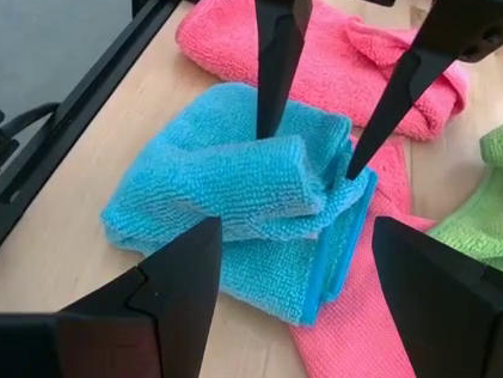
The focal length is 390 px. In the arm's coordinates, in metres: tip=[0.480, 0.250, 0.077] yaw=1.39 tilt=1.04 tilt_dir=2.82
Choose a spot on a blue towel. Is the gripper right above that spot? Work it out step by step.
Blue towel: pixel (245, 206)
Spot straight below the gripper: (245, 323)
Error right in the image ≈ -0.013 m
Error up in the image ≈ 0.024 m
Image right, in the arm's axes = (cos(yaw), sin(yaw)) = (cos(1.39), sin(1.39)) = (0.180, 0.984)
Image up, in the arm's axes = (-sin(yaw), cos(yaw)) = (-0.984, 0.180)
Move = error right × image right + error up × image up = -0.013 × (0.180, 0.984) + 0.024 × (-0.984, 0.180) = (-0.026, -0.008) m
Target = tip + move = (0.480, 0.250) + (-0.026, -0.008) = (0.454, 0.242) m
Distance to move = √((-0.026)² + (-0.008)²) = 0.027 m
Lined up (within 0.02 m)? 0.027 ≥ 0.02, so no
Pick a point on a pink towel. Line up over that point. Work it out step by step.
Pink towel: pixel (348, 49)
Spot straight below the gripper: (245, 323)
Error right in the image ≈ 0.067 m
Error up in the image ≈ 0.197 m
Image right, in the arm's axes = (cos(yaw), sin(yaw)) = (cos(1.39), sin(1.39)) = (0.180, 0.984)
Image up, in the arm's axes = (-sin(yaw), cos(yaw)) = (-0.984, 0.180)
Move = error right × image right + error up × image up = 0.067 × (0.180, 0.984) + 0.197 × (-0.984, 0.180) = (-0.182, 0.101) m
Target = tip + move = (0.480, 0.250) + (-0.182, 0.101) = (0.298, 0.351) m
Distance to move = √((-0.182)² + 0.101²) = 0.208 m
Already lined up (within 0.02 m)? 0.208 ≥ 0.02, so no
